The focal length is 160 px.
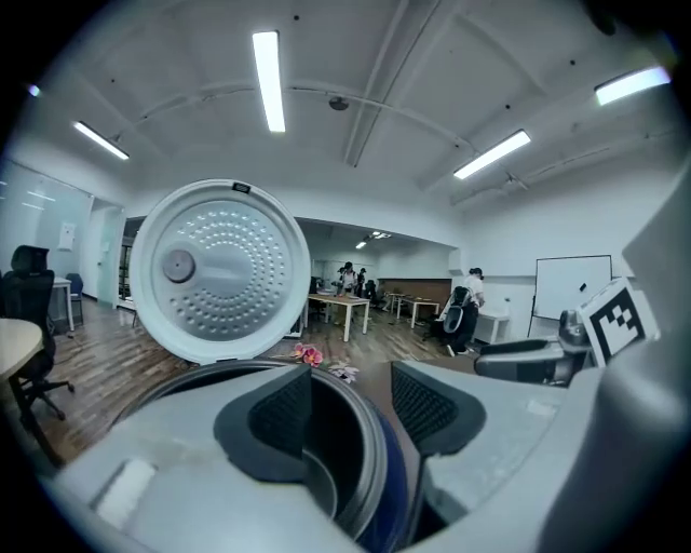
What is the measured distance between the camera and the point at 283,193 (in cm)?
254.9

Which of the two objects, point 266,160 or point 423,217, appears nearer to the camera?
point 266,160

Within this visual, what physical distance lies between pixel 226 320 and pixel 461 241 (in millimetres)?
4294

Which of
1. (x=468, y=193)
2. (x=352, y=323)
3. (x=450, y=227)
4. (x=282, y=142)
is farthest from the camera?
(x=352, y=323)

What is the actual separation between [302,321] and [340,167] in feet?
10.187

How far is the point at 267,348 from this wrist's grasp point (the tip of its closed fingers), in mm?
186

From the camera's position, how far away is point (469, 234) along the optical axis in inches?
125.80

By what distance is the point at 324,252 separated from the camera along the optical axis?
5.488m

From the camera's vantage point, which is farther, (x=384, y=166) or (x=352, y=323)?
(x=352, y=323)

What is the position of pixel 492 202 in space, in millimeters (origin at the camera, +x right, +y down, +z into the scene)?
(2915, -1661, 2533)

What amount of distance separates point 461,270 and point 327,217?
3077 millimetres

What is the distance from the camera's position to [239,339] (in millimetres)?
206

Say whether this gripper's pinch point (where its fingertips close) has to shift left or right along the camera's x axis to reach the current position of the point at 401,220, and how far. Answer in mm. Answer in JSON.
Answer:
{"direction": "right", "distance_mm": 961}

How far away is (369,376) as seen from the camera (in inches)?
22.02

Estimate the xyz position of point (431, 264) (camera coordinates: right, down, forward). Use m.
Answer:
(2.348, -0.548, 4.517)

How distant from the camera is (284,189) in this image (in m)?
2.546

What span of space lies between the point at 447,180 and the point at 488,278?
6.994 feet

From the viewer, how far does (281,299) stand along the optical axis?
254 mm

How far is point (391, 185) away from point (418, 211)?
0.771 meters

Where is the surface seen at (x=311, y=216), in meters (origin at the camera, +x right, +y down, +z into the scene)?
(-0.704, -1.153, 2.674)

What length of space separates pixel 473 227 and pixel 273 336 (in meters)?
4.255

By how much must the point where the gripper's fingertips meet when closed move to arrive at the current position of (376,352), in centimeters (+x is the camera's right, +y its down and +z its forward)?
(37.8, 106.1, 233.9)

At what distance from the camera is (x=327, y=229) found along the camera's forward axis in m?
5.431

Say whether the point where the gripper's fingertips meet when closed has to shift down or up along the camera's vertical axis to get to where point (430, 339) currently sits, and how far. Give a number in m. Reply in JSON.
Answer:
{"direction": "down", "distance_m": 1.162}

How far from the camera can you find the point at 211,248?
0.180 m

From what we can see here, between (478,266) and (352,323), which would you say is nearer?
(478,266)

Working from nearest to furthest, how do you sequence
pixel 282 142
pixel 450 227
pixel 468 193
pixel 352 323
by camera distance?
pixel 282 142 → pixel 468 193 → pixel 450 227 → pixel 352 323
